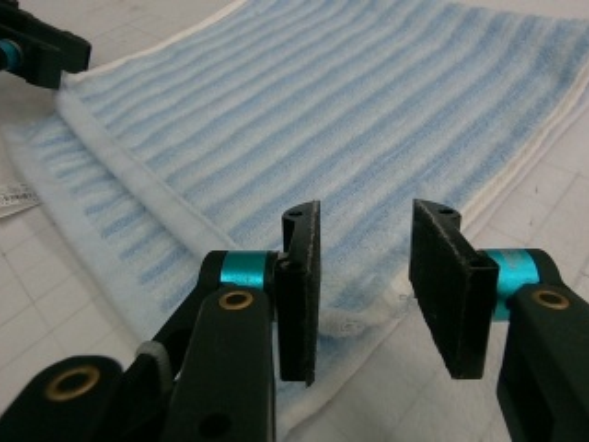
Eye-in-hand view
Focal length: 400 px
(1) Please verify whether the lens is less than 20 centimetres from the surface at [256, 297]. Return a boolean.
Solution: true
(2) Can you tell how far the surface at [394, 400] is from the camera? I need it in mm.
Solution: around 118 millimetres
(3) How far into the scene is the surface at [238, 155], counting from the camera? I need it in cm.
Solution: around 20.7 centimetres
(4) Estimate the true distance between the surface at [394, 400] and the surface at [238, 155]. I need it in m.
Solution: around 0.138 metres
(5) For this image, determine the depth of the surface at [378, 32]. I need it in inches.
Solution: around 10.9 inches
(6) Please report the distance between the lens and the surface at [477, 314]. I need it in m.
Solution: around 0.069 metres
